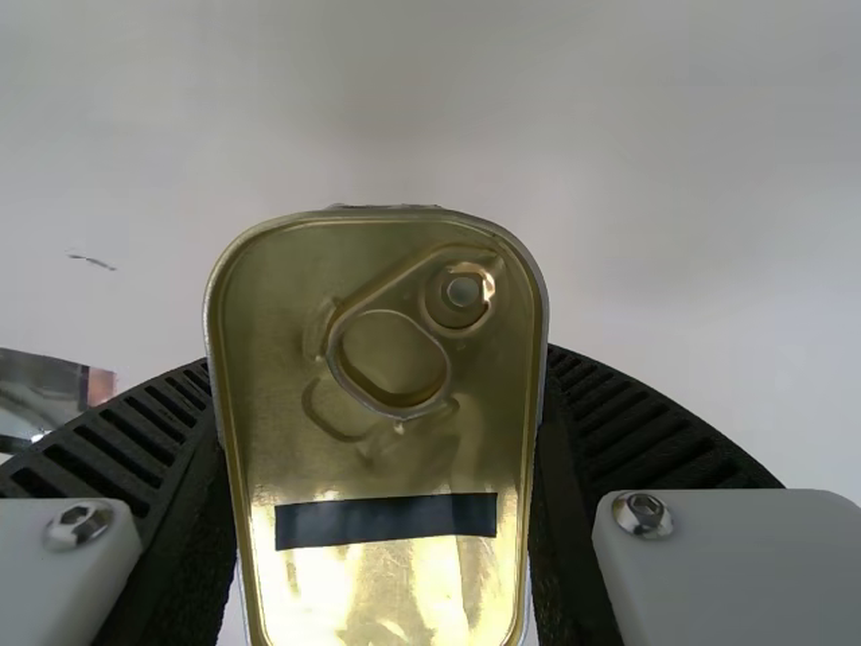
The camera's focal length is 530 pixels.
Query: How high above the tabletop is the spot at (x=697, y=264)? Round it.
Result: It's 0 centimetres up.
